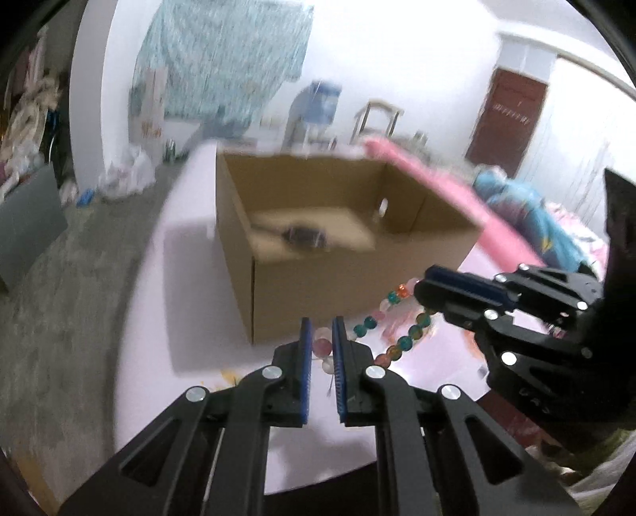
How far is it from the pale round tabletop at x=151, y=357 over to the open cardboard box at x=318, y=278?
Just about 6.7 in.
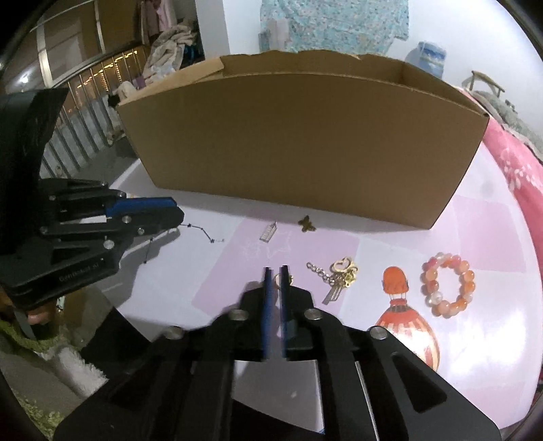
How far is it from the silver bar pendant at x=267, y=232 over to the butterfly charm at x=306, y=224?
Just about 1.2 in.
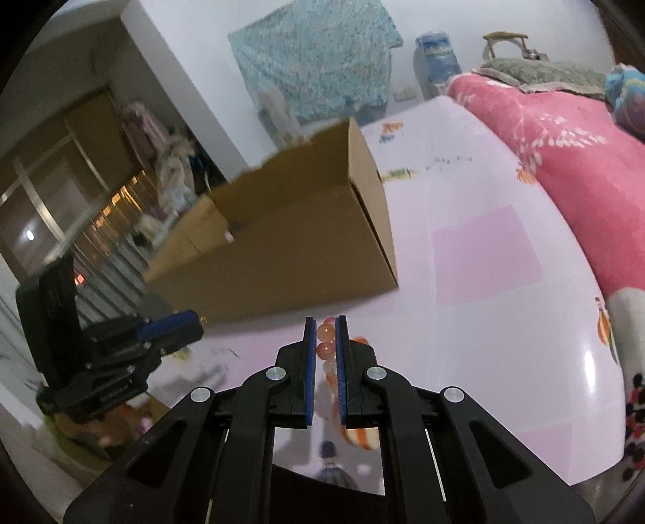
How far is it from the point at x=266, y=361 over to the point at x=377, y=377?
Just about 7.0 in.
